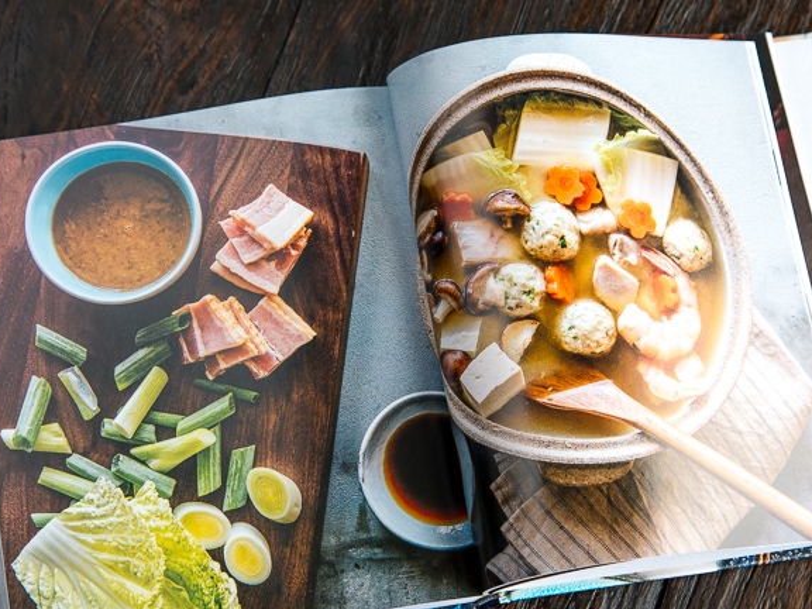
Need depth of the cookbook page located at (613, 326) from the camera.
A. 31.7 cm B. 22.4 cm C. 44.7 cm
C. 44.7 cm

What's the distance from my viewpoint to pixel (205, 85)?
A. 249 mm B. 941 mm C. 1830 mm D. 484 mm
D. 484 mm

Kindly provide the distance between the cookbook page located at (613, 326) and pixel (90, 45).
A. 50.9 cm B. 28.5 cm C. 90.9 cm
B. 28.5 cm

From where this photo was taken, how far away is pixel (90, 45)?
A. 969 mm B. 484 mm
B. 484 mm

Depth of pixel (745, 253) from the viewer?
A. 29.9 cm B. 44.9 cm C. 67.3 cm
B. 44.9 cm

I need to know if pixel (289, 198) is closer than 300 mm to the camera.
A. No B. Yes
A. No

